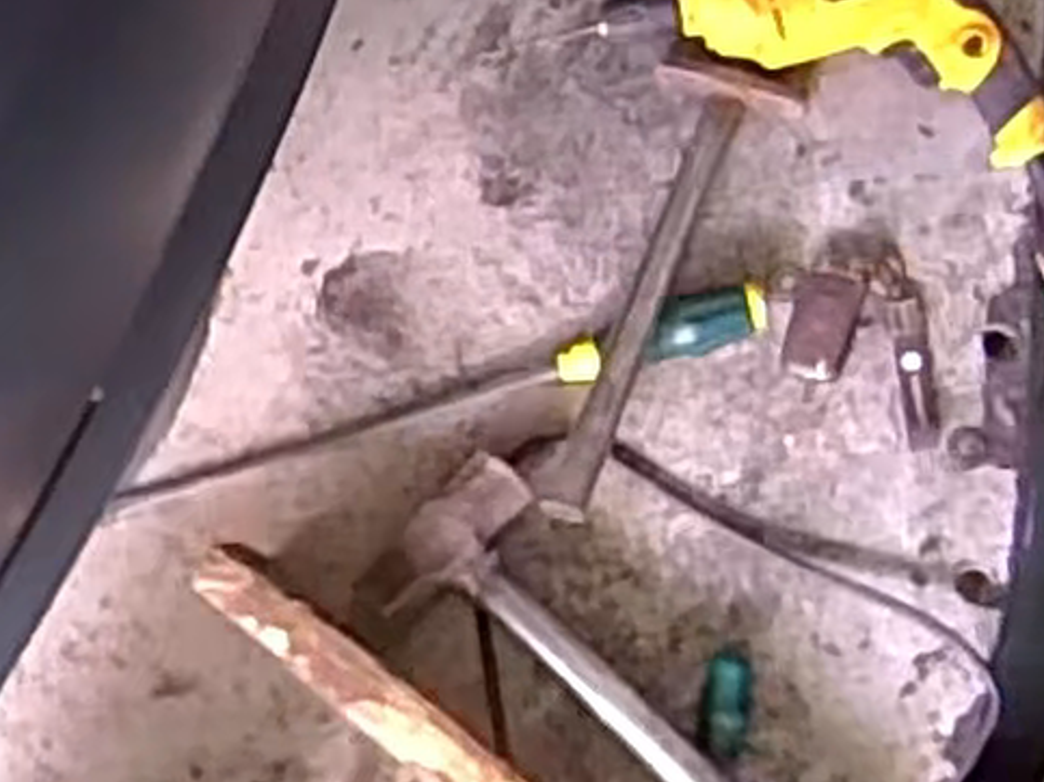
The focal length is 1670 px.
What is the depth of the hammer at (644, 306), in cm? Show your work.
Edges: (761, 71), (532, 501)
True size across the line of sight ≈ 29.0 cm
Size in pixels = √((761 - 532)² + (501 - 71)²) = 487 px
Distance from the camera = focal length × true size / size in pixels = 1670 × 29.0 / 487 = 99.4 cm
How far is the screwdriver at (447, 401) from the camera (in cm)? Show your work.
Edges: (108, 514), (769, 296)
True size across the line of sight ≈ 41.0 cm
Size in pixels = √((769 - 108)² + (514 - 296)²) = 696 px
Distance from the camera = focal length × true size / size in pixels = 1670 × 41.0 / 696 = 98.4 cm
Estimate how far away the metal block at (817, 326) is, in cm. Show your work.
Edges: (833, 269), (809, 382)
True size across the line of sight ≈ 7.0 cm
Size in pixels = √((833 - 809)² + (382 - 269)²) = 116 px
Distance from the camera = focal length × true size / size in pixels = 1670 × 7.0 / 116 = 100.8 cm
